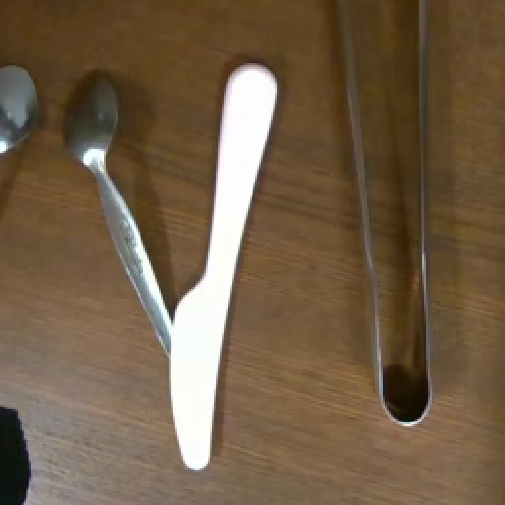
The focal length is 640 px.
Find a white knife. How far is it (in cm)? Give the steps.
Position in the image: (201, 311)
Opposite edges: (180, 448), (251, 66)
Size in the image = √((251 - 180)² + (448 - 66)²) = 389 px
Real size ≈ 16.9 cm
Depth = focal length · real size / size in the image = 640 · 16.9 / 389 = 27.8 cm
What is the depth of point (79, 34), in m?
0.286
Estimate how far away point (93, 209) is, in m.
0.283
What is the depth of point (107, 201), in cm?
28.2
